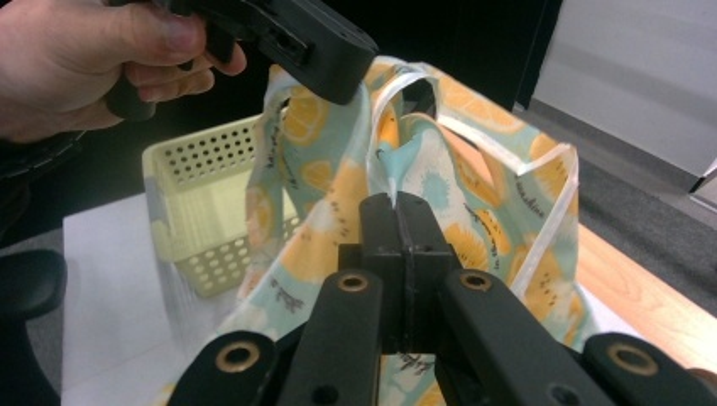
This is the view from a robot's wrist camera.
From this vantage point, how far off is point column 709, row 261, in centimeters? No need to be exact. I'd estimate 116 cm.
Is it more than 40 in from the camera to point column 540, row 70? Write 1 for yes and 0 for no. 1
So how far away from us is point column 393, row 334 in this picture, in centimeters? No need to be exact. It's about 8 cm away.
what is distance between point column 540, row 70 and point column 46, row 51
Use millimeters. About 1920 mm apart.
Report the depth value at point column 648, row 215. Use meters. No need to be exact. About 1.31 m.
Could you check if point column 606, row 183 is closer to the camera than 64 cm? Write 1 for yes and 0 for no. 0
